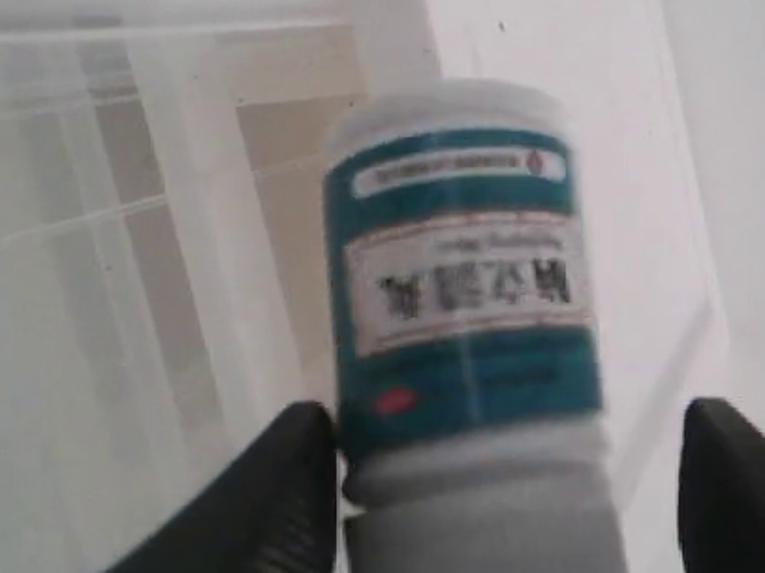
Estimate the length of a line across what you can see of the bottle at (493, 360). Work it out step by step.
Real size ≈ 3.3 cm
Edge pixels: (338, 380), (597, 347)
Size in pixels = √((597 − 338)² + (380 − 347)²) = 261 px
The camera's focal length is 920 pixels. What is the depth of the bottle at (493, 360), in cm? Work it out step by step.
Distance = focal length × real size ÷ size in pixels = 920 × 3.3 ÷ 261 = 11.6 cm
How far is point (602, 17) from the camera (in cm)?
31.5
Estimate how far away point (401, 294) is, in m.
0.11
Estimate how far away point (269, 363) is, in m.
0.21
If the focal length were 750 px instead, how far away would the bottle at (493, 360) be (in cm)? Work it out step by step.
Distance = focal length × real size ÷ size in pixels = 750 × 3.3 ÷ 261 = 9.5 cm
